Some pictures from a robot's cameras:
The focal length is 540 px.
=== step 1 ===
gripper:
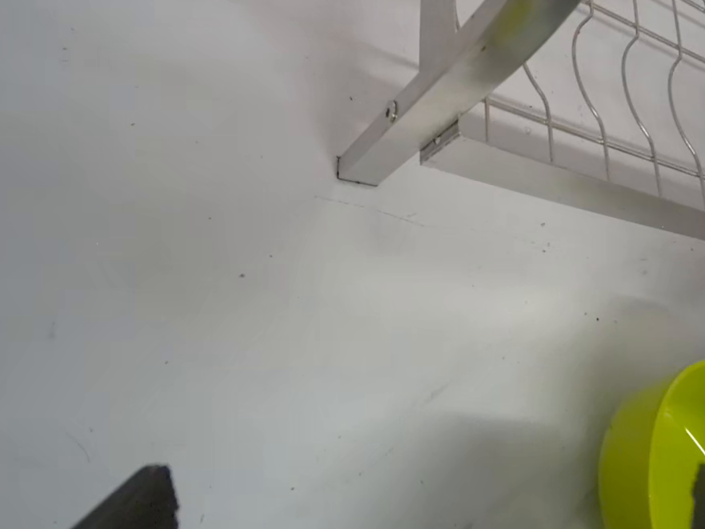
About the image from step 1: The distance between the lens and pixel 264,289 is 22.5 centimetres.
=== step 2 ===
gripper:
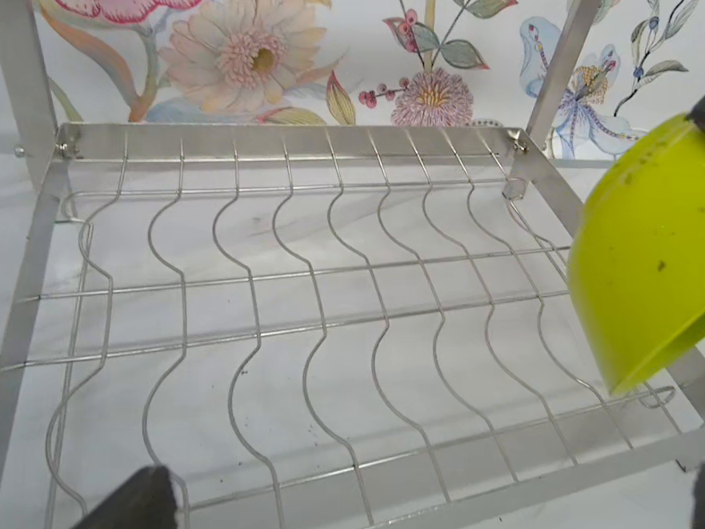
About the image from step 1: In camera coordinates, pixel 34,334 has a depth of 19.6 centimetres.
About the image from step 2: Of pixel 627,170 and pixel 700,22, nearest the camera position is pixel 627,170.
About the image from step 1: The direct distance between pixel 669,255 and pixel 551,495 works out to 16.3 centimetres.
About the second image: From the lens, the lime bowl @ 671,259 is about 13.2 centimetres away.
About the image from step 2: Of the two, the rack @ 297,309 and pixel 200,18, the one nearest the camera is the rack @ 297,309.
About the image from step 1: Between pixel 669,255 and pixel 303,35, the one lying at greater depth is pixel 669,255.
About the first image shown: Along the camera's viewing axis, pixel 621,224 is 30.8 centimetres out.
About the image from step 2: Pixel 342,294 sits 40.2 centimetres from the camera.
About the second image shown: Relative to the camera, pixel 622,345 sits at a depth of 14.8 centimetres.
